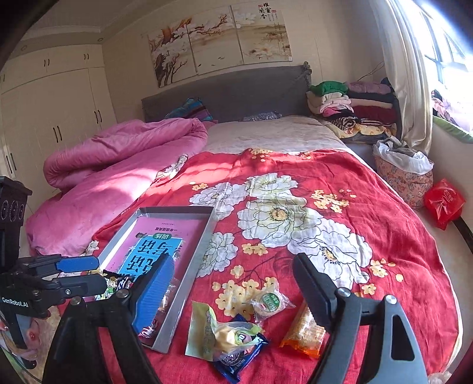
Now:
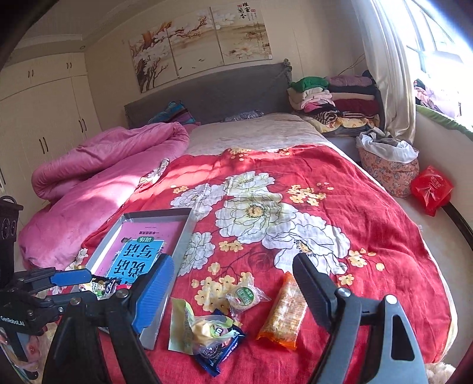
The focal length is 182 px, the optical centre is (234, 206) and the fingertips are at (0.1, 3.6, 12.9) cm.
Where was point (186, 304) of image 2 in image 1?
[209, 309]
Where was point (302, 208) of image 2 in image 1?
[326, 215]
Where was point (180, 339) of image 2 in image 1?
[199, 344]
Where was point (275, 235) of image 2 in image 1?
[301, 240]
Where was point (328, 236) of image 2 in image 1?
[352, 244]
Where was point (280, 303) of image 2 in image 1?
[306, 311]
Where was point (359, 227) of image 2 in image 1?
[381, 237]
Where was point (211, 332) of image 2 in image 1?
[235, 339]
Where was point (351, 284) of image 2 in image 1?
[373, 293]
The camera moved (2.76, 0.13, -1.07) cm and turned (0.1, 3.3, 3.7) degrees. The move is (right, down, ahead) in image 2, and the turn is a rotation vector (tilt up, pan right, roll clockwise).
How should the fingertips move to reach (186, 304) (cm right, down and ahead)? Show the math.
Match in image 1: (209, 309)
Lens distortion: too large to triangulate
Depth by eye ≈ 19.6 cm
Right of the camera ≈ -5.9 cm
Down from the camera ≈ 12.1 cm
From the fingertips = (right, down, depth) − fingertips = (-5.9, 12.1, 19.6) − (0.1, 3.6, 12.9) = (-6.0, 8.5, 6.7) cm
Between the fingers? no
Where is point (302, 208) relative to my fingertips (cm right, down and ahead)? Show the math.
Match in image 1: (326, 215)
Lens distortion: too large to triangulate
Depth by eye ≈ 34.3 cm
Right of the camera ≈ 13.4 cm
Down from the camera ≈ 0.5 cm
From the fingertips = (right, down, depth) − fingertips = (13.4, 0.5, 34.3) − (0.1, 3.6, 12.9) = (13.3, -3.1, 21.4) cm
Between the fingers? no
